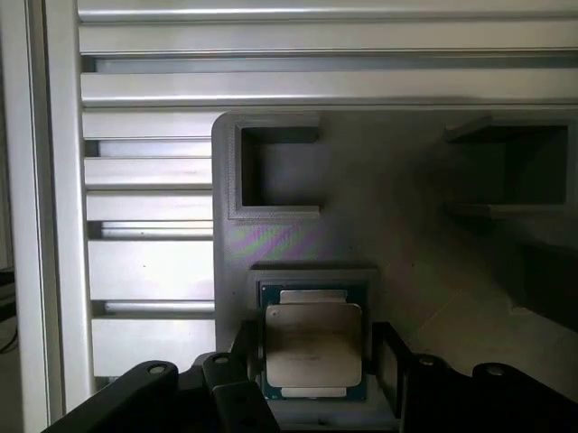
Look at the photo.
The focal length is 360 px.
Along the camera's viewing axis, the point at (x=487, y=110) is 158mm out.
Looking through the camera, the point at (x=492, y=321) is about 165mm away.
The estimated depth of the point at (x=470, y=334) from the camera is 166mm.
